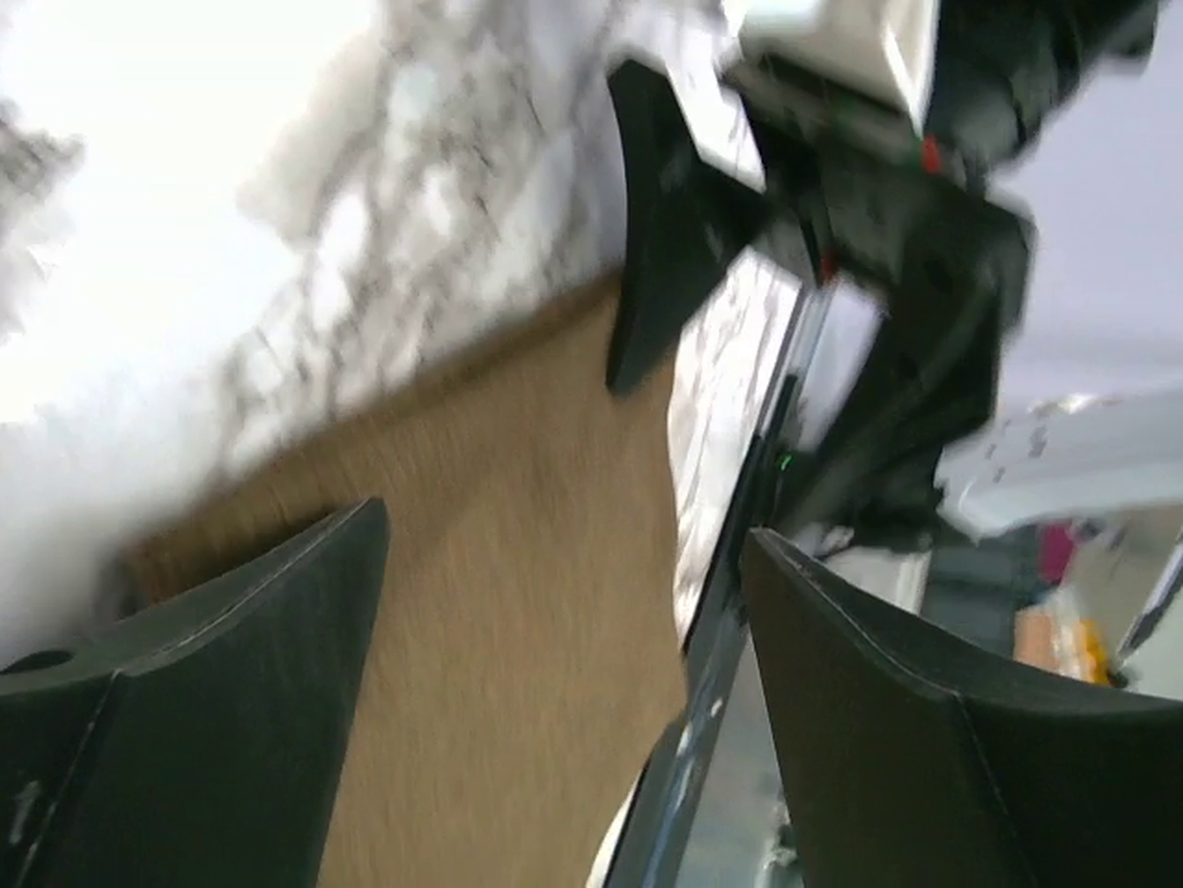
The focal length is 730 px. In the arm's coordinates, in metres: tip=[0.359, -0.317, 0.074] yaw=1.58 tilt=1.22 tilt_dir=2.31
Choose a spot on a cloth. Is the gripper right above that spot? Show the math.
Cloth: at (524, 685)
Spot straight below the gripper: (363, 512)
Error right in the image ≈ 0.071 m
Error up in the image ≈ -0.081 m
Image right, in the arm's axes = (cos(yaw), sin(yaw)) = (cos(1.58), sin(1.58)) = (-0.009, 1.000)
Image up, in the arm's axes = (-sin(yaw), cos(yaw)) = (-1.000, -0.009)
Move = error right × image right + error up × image up = 0.071 × (-0.009, 1.000) + (-0.081) × (-1.000, -0.009) = (0.080, 0.072) m
New position = tip + move = (0.359, -0.317) + (0.080, 0.072) = (0.439, -0.245) m
Distance to move = √(0.080² + 0.072²) = 0.108 m
Lined up (within 0.02 m)? 0.108 ≥ 0.02, so no
